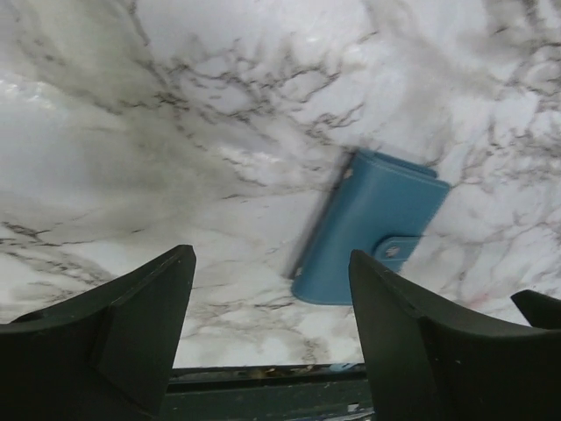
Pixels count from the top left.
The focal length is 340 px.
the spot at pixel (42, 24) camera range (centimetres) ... 12
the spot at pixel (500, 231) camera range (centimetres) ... 31
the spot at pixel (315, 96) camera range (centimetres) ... 17
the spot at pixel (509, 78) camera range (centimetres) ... 22
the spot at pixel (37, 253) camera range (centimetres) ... 17
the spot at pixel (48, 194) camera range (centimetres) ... 15
